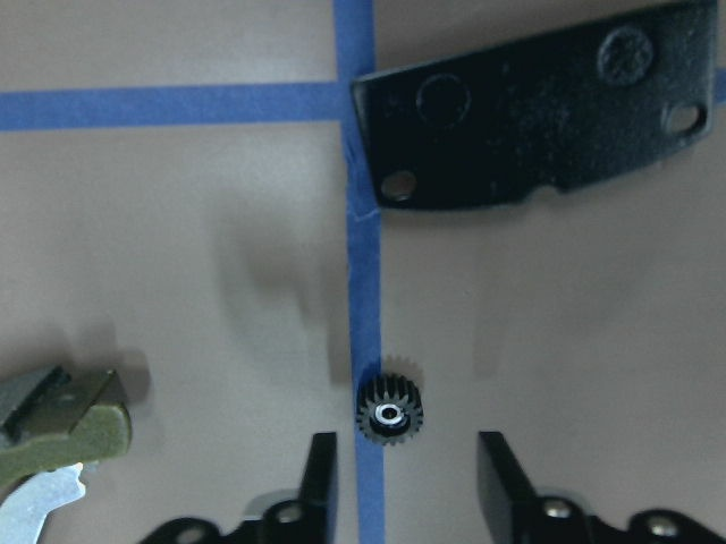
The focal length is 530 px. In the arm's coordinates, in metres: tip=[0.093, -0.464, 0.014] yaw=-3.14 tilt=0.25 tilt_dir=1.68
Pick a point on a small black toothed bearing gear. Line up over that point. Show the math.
Small black toothed bearing gear: pixel (389, 416)
Spot straight below the gripper: (403, 437)
Offset right in the picture ≈ -0.005 m
Offset up in the picture ≈ 0.007 m
Picture right, in the arm's axes = (cos(yaw), sin(yaw)) = (cos(-3.14), sin(-3.14)) = (-1.000, -0.002)
Picture up, in the arm's axes = (-sin(yaw), cos(yaw)) = (0.002, -1.000)
Move = offset right × picture right + offset up × picture up = -0.005 × (-1.000, -0.002) + 0.007 × (0.002, -1.000) = (0.005, -0.007) m
Goal = tip + move = (0.093, -0.464) + (0.005, -0.007) = (0.098, -0.471) m
Length of the move = √(0.005² + (-0.007)²) = 0.009 m
Lined up to begin with (within 0.02 m)? 0.009 < 0.02, so yes
